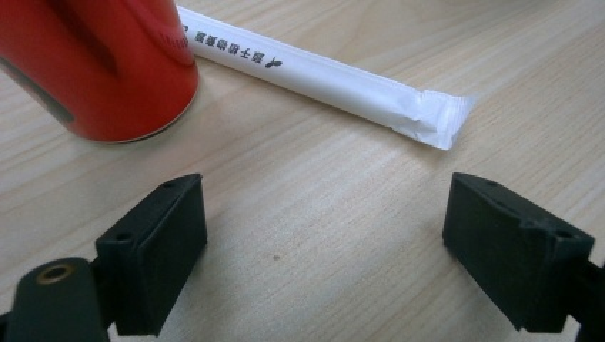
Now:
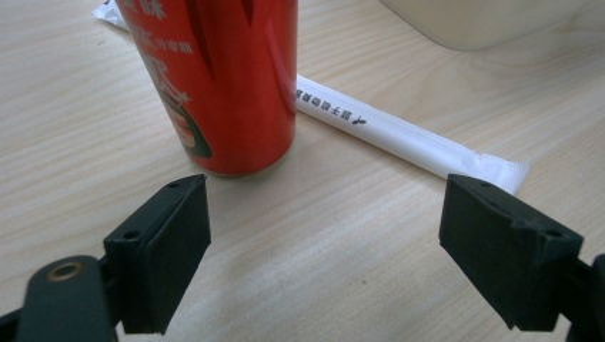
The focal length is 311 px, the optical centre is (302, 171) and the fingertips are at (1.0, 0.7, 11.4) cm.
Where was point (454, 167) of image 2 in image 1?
[388, 108]
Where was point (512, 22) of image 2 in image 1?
out of view
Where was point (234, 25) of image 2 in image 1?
out of view
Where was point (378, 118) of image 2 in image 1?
[298, 59]
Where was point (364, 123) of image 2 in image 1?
[280, 65]
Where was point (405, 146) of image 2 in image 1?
[331, 88]
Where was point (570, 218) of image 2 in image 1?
[528, 158]
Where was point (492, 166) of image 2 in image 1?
[436, 103]
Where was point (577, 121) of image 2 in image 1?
[539, 47]
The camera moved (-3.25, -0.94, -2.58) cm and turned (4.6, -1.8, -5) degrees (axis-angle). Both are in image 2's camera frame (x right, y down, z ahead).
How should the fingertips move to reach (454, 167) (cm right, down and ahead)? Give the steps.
Match in image 1: (388, 108)
Lens distortion: small
Corrected for the turn = (388, 108) rotated by (-4.6, 1.8, 5) degrees = (402, 141)
Shift in x = 402 − 454 = -52 px
Pixels from centre = 402 − 302 = 100 px
Depth = (focal length × move right − pixels from centre × move ahead) / shift = (311 × (-3.25) − 100 × (-2.58)) / (-52) = (-1010.75 − (-258)) / (-52) = -752.75 / (-52) = 14.5 cm
Right of the camera = (x − centre x) × depth / focal length = (454 − 302) × 14.5 / 311 = 7.1 cm
Down from the camera = (y − centre y) × depth / focal length = (167 − 171) × 14.5 / 311 = -0.2 cm
Offset = (right, down, depth) − fingertips = (7.1, -0.2, 14.5) − (1.0, 0.7, 11.4) = (6.1, -0.9, 3.1) cm
Would closing now pinch that exact spot? no
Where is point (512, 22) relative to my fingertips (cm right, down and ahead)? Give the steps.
Match in image 1: out of view, so can't triangulate
Depth by eye ≈ 20.1 cm
Right of the camera ≈ 13.8 cm
Down from the camera ≈ -9.8 cm
Offset = (right, down, depth) − fingertips = (13.8, -9.8, 20.1) − (1.0, 0.7, 11.4) = (12.8, -10.5, 8.7) cm
Would closing now pinch that exact spot? no
